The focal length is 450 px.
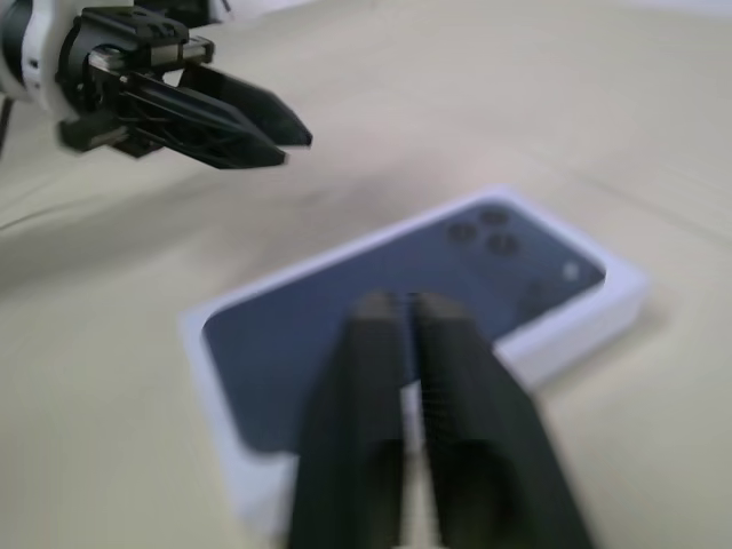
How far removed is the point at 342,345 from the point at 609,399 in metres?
0.131

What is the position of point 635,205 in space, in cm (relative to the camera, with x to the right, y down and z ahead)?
(14.7, -3.7, 23.9)

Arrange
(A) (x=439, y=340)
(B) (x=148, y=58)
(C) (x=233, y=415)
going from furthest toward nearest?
1. (B) (x=148, y=58)
2. (C) (x=233, y=415)
3. (A) (x=439, y=340)

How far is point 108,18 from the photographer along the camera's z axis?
0.638 feet

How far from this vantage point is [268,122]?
0.740 feet

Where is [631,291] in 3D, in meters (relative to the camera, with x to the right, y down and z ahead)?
(0.104, 0.007, 0.171)

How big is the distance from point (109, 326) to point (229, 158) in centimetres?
10.9

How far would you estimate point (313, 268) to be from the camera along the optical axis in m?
0.195

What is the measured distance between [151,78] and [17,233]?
7.84 inches

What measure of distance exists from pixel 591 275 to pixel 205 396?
153mm

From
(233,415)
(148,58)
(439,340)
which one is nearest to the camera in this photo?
(439,340)

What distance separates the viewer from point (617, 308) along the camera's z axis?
17.1 cm

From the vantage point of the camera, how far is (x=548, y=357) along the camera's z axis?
0.164 meters

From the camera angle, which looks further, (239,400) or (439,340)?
(239,400)

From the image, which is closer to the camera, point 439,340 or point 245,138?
point 439,340

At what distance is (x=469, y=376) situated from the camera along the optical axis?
67mm

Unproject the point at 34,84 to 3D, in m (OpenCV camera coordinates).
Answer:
(-0.148, -0.087, 0.203)

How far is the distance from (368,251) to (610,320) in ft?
0.330

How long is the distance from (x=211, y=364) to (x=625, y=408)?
15.0 centimetres

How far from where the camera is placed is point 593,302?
0.168 metres

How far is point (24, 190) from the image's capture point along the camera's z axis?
0.360 meters

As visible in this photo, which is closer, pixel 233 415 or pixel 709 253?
pixel 233 415

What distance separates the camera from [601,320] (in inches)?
6.68
